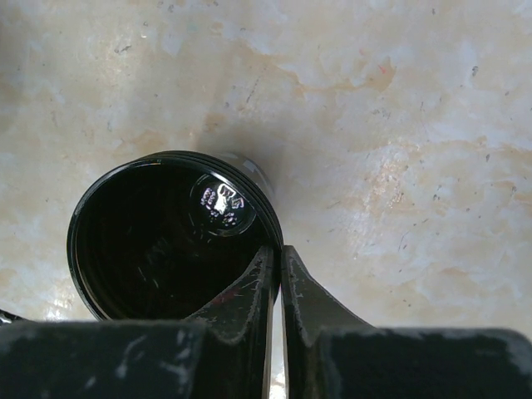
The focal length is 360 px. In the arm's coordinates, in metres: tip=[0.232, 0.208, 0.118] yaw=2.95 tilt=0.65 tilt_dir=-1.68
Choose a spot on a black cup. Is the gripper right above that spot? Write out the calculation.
Black cup: pixel (174, 224)
Where the gripper would land: (289, 198)
Offset right in the image ≈ -0.065 m
Offset up in the image ≈ -0.006 m
Image right, in the arm's axes = (cos(yaw), sin(yaw)) = (cos(2.95), sin(2.95)) = (-0.982, 0.190)
Image up, in the arm's axes = (-sin(yaw), cos(yaw)) = (-0.190, -0.982)
Move = offset right × image right + offset up × image up = -0.065 × (-0.982, 0.190) + (-0.006) × (-0.190, -0.982) = (0.065, -0.006) m
Target = tip + move = (0.232, 0.208) + (0.065, -0.006) = (0.297, 0.202) m
Distance to move = √(0.065² + (-0.006)²) = 0.065 m
Lined up (within 0.02 m)? 0.065 ≥ 0.02, so no
